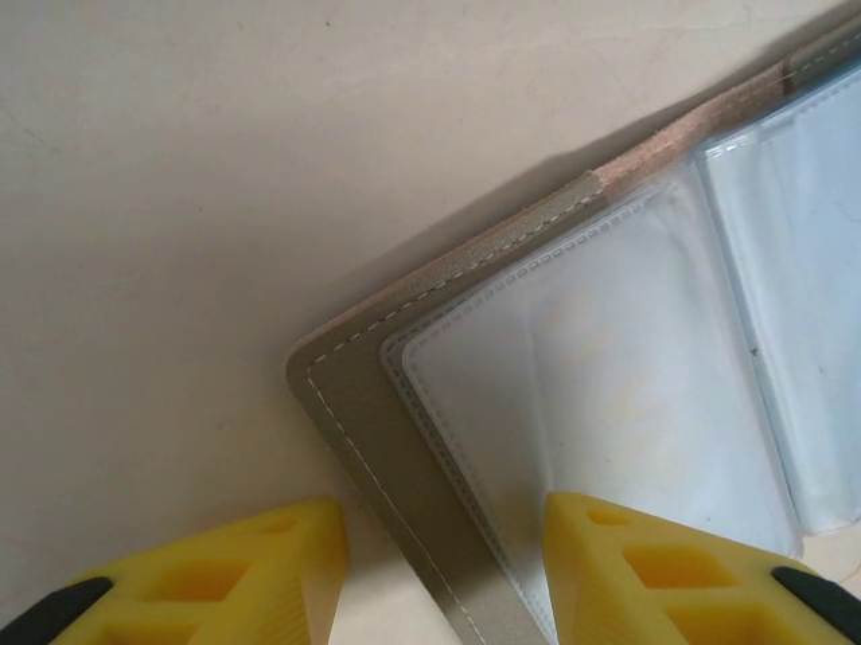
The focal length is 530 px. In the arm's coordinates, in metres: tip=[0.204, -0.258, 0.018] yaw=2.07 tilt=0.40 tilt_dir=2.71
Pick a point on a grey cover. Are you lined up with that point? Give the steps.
Grey cover: pixel (363, 403)
Where the gripper would land: (440, 518)
Gap right in the picture ~ -0.013 m
Gap up in the picture ~ 0.023 m
Picture right, in the arm's axes = (cos(yaw), sin(yaw)) = (cos(2.07), sin(2.07)) = (-0.479, 0.878)
Picture up, in the arm's axes = (-sin(yaw), cos(yaw)) = (-0.878, -0.479)
Move = gap right * picture right + gap up * picture up = -0.013 * (-0.479, 0.878) + 0.023 * (-0.878, -0.479) = (-0.014, -0.022) m
Target = tip + move = (0.204, -0.258) + (-0.014, -0.022) = (0.190, -0.280) m
Distance to move = sqrt((-0.014)**2 + (-0.022)**2) = 0.026 m
Lined up (within 0.02 m)? 0.026 >= 0.02, so no
